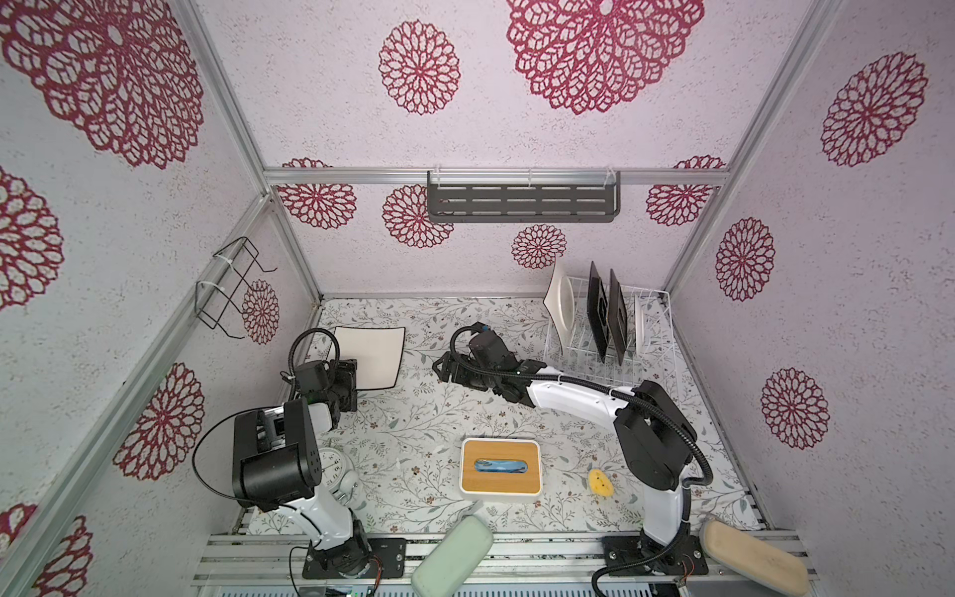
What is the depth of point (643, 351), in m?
1.04
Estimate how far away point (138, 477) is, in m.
0.61
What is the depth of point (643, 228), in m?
1.10
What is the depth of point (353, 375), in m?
0.89
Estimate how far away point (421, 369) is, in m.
1.06
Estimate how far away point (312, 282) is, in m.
1.21
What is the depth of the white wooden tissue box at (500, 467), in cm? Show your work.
Edges: (459, 467), (542, 467)
Real size ≈ 18.6 cm
Size in the image = 542 - 459 = 83 px
Focal length ≈ 370 px
Distance = focal length · real size / size in the image = 370 · 18.6 / 83 = 82.9 cm
